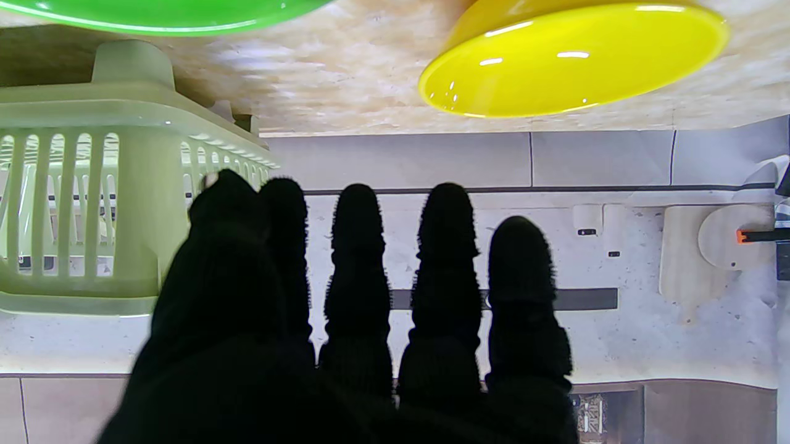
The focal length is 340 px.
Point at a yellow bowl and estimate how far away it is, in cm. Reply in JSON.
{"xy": [541, 57], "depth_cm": 21.9}
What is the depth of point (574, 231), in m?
0.561
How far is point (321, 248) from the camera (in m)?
0.581
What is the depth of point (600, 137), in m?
0.552
